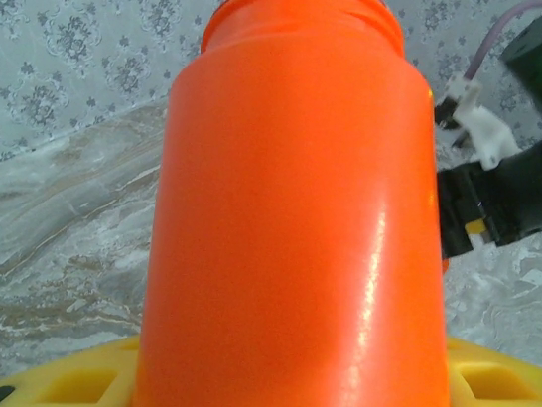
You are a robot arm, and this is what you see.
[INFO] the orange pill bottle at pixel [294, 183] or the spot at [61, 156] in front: The orange pill bottle at pixel [294, 183]
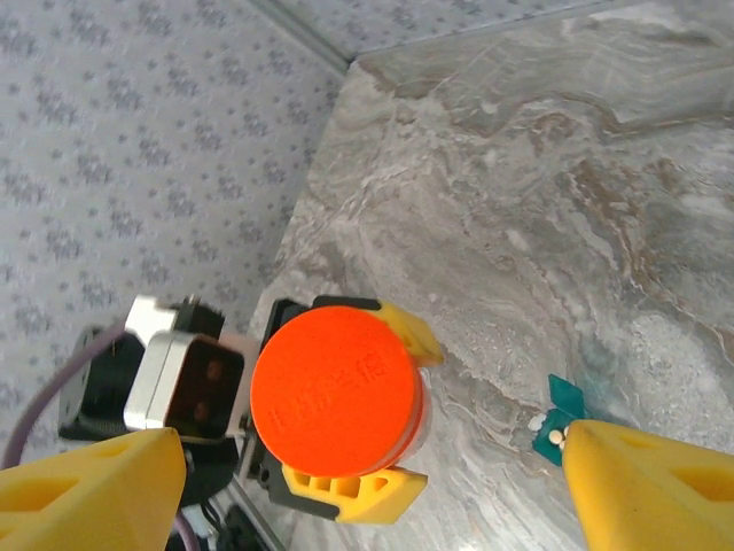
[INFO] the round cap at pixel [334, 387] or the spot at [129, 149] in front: The round cap at pixel [334, 387]
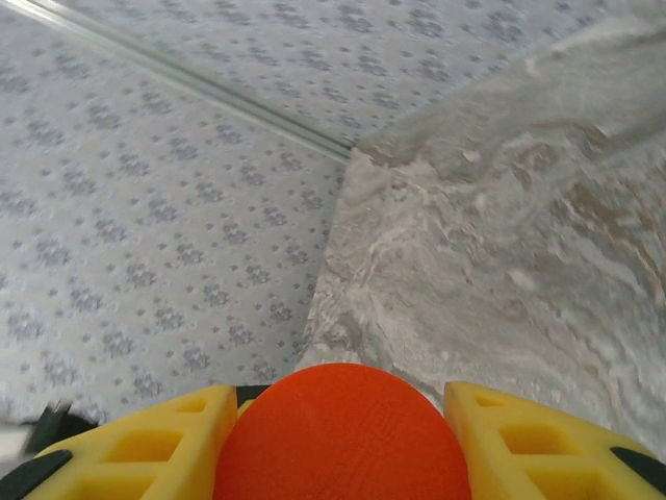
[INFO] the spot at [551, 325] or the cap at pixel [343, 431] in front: The cap at pixel [343, 431]
